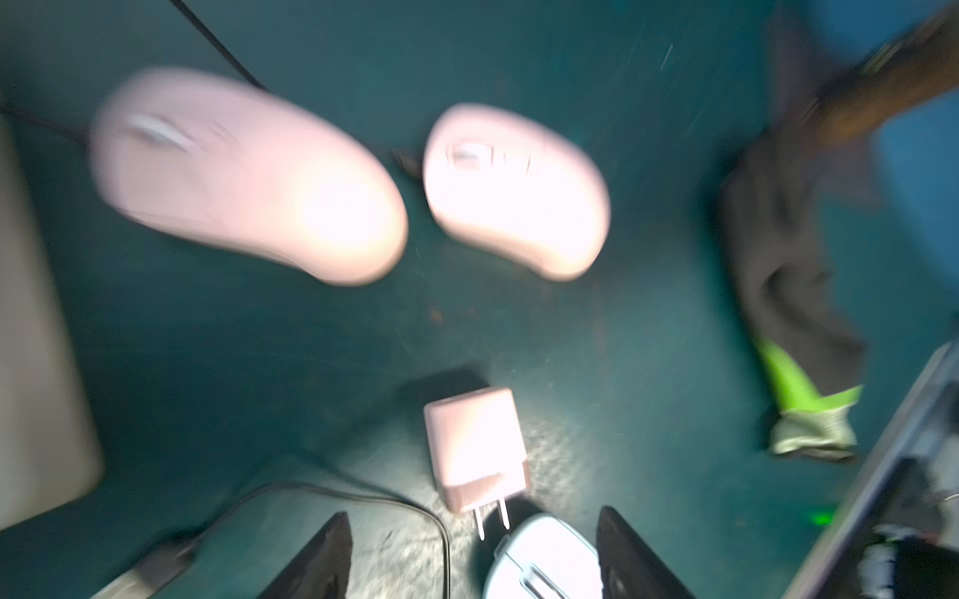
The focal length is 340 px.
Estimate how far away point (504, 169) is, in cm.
15.2
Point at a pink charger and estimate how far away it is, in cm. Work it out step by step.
Position in the image: (477, 450)
Edges: (434, 475), (526, 454)
Apparent span = √((526 − 434)² + (475 − 454)²) = 94 px
Actual span ≈ 4.2 cm
Distance = focal length × actual span ÷ apparent span = 340 × 4.2 ÷ 94 = 15.2 cm
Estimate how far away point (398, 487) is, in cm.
15.8
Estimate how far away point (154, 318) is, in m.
0.134
